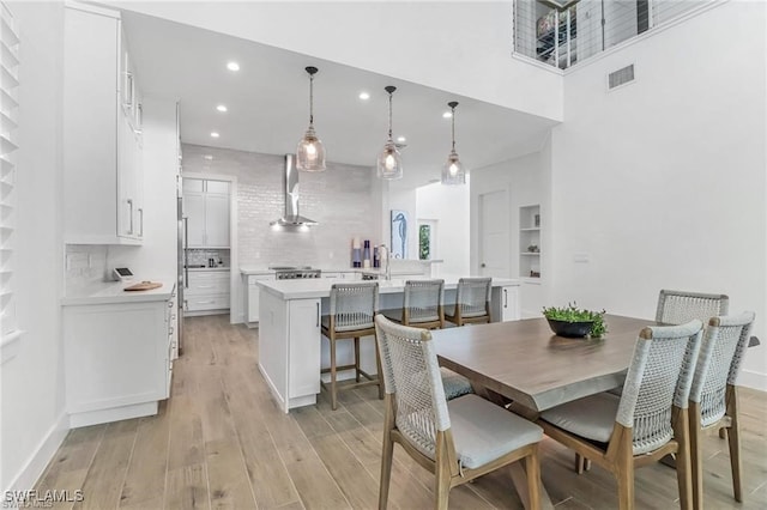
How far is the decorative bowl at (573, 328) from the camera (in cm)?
194.5
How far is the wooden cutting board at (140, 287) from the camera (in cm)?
284.4
